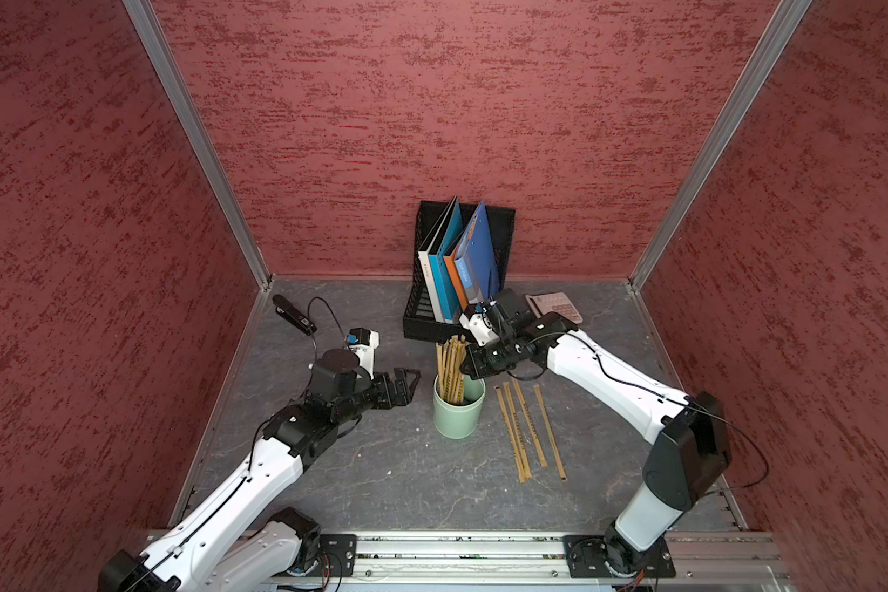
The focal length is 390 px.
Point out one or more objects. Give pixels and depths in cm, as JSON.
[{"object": "teal book", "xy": [443, 289], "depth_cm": 92.4}, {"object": "black stapler", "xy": [284, 309], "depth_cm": 110.9}]
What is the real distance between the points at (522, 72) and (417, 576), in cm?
101.7
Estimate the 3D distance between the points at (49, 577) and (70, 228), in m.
0.521
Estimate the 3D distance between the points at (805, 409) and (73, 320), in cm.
124.9
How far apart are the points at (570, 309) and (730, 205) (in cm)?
43.8
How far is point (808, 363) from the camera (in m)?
0.704
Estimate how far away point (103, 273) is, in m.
0.662
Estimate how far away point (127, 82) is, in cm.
71.4
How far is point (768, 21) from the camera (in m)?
0.744
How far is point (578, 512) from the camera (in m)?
0.814
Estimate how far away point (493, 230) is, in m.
1.070
